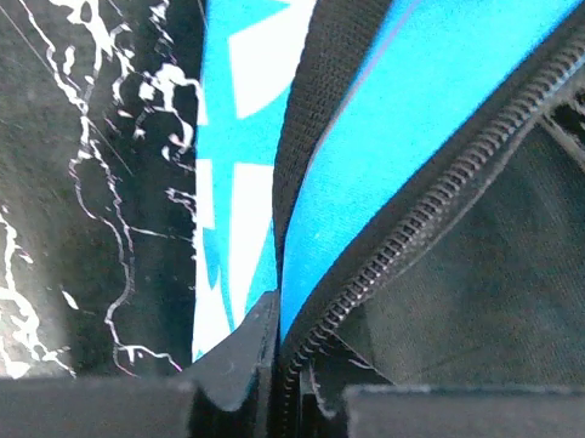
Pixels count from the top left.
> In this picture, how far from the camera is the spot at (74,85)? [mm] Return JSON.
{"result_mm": 217}
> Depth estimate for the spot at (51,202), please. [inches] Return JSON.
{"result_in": 8.6}
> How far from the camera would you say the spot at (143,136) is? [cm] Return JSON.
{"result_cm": 23.4}
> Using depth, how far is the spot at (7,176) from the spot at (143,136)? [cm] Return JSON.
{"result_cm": 6.3}
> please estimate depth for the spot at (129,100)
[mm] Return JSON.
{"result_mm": 229}
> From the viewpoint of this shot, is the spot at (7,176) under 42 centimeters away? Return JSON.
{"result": true}
